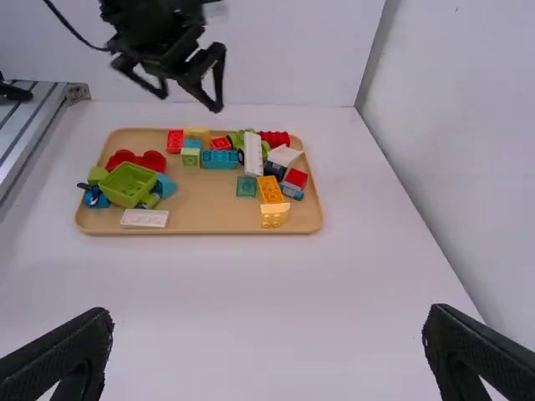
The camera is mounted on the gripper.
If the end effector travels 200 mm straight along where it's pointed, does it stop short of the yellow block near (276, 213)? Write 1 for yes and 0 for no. 1
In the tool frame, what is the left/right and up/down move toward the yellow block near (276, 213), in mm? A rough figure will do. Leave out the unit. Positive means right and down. [+9, +158]
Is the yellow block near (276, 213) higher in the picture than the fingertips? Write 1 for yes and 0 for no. 1
